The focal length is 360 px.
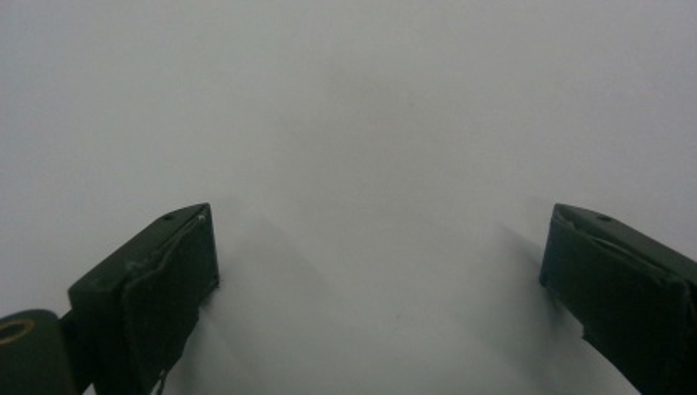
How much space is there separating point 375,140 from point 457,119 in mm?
32

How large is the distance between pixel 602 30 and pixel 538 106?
5.3 centimetres

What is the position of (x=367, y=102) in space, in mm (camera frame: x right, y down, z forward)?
(8, -36, 135)

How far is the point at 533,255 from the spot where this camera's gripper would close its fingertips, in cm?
5.3

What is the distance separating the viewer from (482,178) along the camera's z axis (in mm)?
124

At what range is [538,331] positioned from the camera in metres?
0.11

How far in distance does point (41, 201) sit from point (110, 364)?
0.294ft

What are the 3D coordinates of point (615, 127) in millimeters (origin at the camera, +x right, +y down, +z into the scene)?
(99, -26, 131)

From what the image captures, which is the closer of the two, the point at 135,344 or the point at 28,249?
the point at 135,344

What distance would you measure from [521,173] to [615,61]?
0.07m

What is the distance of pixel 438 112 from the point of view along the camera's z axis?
0.13m

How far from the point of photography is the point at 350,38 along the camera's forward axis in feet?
0.49

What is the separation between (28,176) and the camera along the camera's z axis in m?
0.12

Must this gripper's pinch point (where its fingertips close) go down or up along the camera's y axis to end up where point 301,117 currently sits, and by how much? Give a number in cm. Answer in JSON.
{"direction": "up", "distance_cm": 3.8}

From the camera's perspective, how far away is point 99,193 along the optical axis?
4.80 inches

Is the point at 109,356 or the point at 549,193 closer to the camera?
the point at 109,356

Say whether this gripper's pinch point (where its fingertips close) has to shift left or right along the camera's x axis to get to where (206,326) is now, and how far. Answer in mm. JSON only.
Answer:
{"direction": "left", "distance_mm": 48}

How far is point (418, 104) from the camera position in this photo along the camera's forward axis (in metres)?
0.13

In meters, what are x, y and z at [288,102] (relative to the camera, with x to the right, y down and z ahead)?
(-0.022, -0.036, 0.135)

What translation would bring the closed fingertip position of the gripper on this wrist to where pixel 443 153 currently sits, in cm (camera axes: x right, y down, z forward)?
(2.5, -2.4, 1.5)

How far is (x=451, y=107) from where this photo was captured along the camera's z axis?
0.13 m

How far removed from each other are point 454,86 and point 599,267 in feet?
0.29

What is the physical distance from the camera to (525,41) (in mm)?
148

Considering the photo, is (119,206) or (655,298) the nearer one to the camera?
(655,298)

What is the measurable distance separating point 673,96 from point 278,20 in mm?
160
